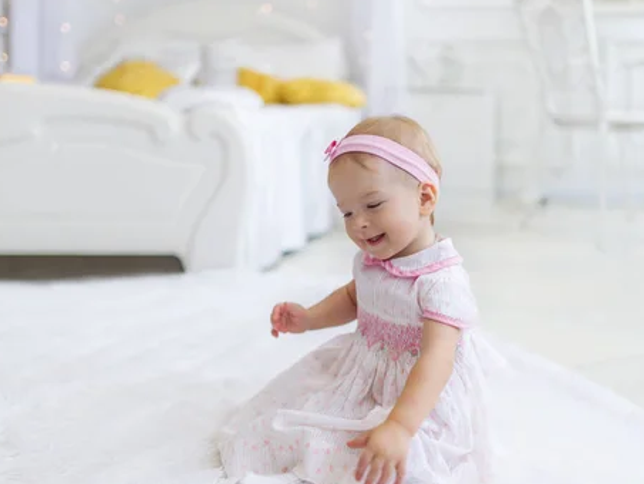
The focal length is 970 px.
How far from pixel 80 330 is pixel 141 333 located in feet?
0.46

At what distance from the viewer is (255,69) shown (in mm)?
4590

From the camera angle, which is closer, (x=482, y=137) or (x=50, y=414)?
(x=50, y=414)

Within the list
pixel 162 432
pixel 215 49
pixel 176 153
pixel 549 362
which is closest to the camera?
pixel 162 432

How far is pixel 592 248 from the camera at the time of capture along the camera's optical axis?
12.0 feet

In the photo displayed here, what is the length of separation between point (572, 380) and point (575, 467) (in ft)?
1.45

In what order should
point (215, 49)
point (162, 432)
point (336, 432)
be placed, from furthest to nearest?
1. point (215, 49)
2. point (162, 432)
3. point (336, 432)

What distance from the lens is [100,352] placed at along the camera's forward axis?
6.39 ft

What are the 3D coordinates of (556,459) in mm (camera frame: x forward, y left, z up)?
(1337, -327, -303)

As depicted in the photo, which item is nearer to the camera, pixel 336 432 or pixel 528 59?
pixel 336 432

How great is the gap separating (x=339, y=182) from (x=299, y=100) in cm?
305

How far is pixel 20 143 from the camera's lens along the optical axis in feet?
9.34

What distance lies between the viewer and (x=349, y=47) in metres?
4.83

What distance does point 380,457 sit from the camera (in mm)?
1034

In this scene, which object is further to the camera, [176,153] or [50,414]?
[176,153]

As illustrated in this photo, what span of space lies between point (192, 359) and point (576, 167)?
3578 millimetres

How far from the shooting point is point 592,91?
3667 millimetres

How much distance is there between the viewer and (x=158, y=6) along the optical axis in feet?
16.9

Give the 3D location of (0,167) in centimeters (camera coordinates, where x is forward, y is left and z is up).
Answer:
(286, 93, 22)

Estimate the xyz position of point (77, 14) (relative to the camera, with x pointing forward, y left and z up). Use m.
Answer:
(5.25, 1.31, 1.22)

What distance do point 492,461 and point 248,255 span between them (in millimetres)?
1778

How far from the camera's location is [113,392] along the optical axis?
167cm

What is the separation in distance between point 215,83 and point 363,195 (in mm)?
3295
